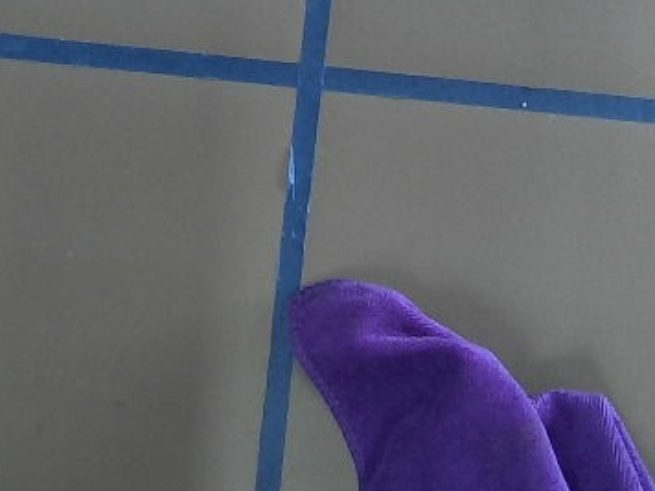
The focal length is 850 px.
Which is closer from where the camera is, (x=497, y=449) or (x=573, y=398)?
(x=497, y=449)

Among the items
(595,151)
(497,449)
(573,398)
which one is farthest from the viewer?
(595,151)

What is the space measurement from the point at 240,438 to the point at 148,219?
97 millimetres

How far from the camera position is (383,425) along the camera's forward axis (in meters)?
0.32

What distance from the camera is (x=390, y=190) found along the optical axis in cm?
34.9

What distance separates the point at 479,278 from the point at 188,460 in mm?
140

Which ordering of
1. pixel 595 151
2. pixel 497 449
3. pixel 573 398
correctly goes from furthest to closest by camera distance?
pixel 595 151 > pixel 573 398 > pixel 497 449

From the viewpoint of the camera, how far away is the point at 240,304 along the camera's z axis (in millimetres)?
351

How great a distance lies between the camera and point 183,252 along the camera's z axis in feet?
1.15

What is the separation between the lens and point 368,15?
34.4 cm

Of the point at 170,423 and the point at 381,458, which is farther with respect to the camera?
the point at 170,423

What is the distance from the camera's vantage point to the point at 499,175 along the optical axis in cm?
34.9

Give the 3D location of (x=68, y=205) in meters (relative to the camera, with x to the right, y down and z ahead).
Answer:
(-0.105, -0.017, 0.348)

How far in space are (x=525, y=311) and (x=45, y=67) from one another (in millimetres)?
221

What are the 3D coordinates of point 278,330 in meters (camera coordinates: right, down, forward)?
(-0.020, 0.034, 0.352)

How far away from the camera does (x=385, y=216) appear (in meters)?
0.35

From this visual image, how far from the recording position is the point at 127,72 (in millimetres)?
345

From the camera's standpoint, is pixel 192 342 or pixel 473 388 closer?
pixel 473 388

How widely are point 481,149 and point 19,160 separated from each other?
189mm

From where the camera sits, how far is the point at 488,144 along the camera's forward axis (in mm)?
348

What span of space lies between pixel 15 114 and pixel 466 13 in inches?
7.46

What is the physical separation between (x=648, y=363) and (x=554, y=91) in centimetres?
12.0

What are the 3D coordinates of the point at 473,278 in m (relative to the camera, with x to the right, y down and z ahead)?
(0.060, 0.014, 0.351)
